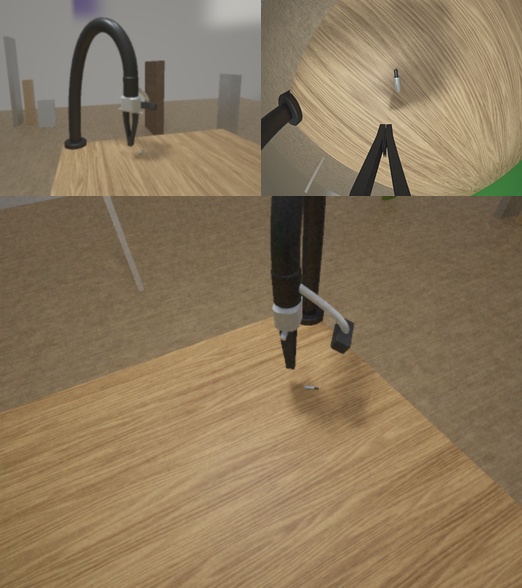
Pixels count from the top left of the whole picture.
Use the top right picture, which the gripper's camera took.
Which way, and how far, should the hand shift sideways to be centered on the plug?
Right by 1.4 cm
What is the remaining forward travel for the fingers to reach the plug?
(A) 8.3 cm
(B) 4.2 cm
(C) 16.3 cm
(B) 4.2 cm
